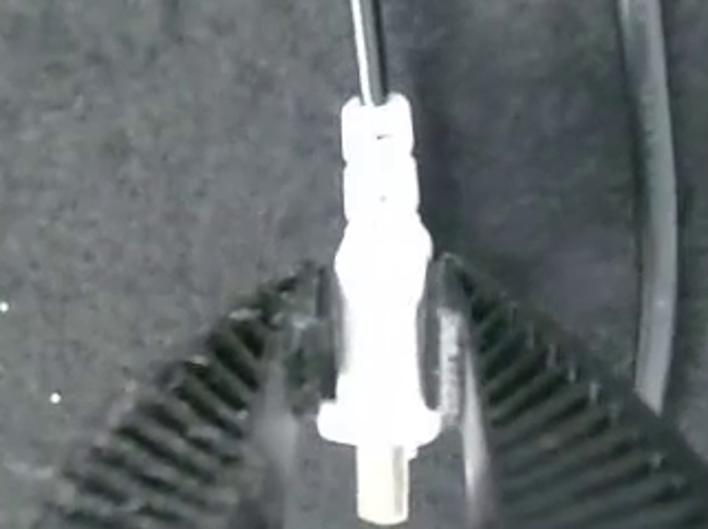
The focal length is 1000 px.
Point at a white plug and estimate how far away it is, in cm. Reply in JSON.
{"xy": [378, 413], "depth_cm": 12.4}
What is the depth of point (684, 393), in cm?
14.3
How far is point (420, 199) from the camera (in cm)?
13.1
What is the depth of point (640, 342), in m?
0.139
